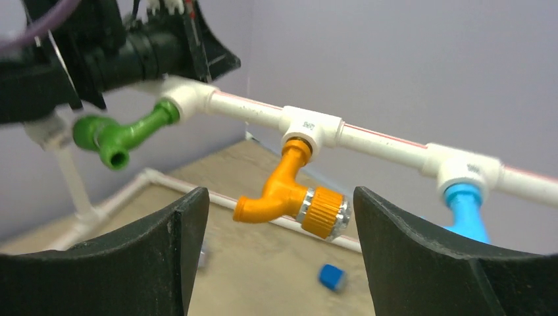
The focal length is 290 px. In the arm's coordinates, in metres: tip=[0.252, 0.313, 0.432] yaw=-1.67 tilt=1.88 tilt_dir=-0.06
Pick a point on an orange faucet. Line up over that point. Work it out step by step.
Orange faucet: pixel (316, 205)
Where the gripper would land: below the image
Error right in the image ≈ 0.031 m
Error up in the image ≈ 0.044 m
Image right, in the arm's axes = (cos(yaw), sin(yaw)) = (cos(-1.67), sin(-1.67)) = (-0.099, -0.995)
Image up, in the arm's axes = (-sin(yaw), cos(yaw)) = (0.995, -0.099)
Move = error right * image right + error up * image up = 0.031 * (-0.099, -0.995) + 0.044 * (0.995, -0.099) = (0.041, -0.035) m
New position = tip + move = (0.252, 0.313) + (0.041, -0.035) = (0.293, 0.278) m
Length of the move = sqrt(0.041^2 + (-0.035)^2) = 0.054 m
Lined up to begin with (within 0.02 m)? 0.054 >= 0.02, so no
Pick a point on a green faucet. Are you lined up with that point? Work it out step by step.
Green faucet: pixel (105, 137)
Where the gripper would land: below the image
Error right in the image ≈ -0.155 m
Error up in the image ≈ 0.108 m
Image right, in the arm's axes = (cos(yaw), sin(yaw)) = (cos(-1.67), sin(-1.67)) = (-0.099, -0.995)
Image up, in the arm's axes = (-sin(yaw), cos(yaw)) = (0.995, -0.099)
Move = error right * image right + error up * image up = -0.155 * (-0.099, -0.995) + 0.108 * (0.995, -0.099) = (0.123, 0.144) m
New position = tip + move = (0.252, 0.313) + (0.123, 0.144) = (0.375, 0.457) m
Length of the move = sqrt(0.123^2 + 0.144^2) = 0.189 m
Lined up (within 0.02 m)? 0.189 >= 0.02, so no
